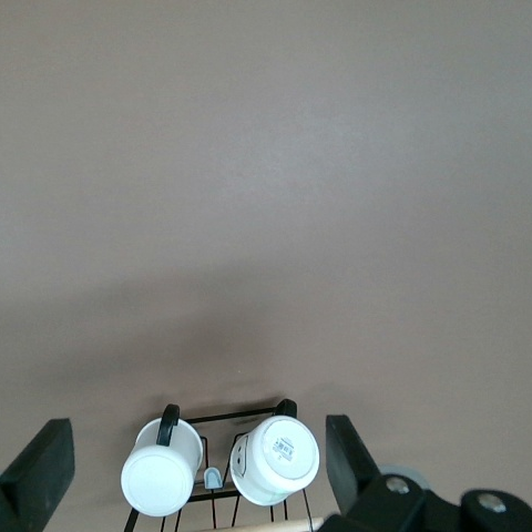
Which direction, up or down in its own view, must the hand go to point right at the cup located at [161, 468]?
down
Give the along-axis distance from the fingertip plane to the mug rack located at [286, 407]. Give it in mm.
397
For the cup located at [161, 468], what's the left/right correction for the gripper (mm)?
left 66
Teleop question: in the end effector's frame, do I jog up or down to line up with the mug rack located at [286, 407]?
down
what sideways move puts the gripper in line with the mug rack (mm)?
right 92
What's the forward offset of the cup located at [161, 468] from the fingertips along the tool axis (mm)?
317
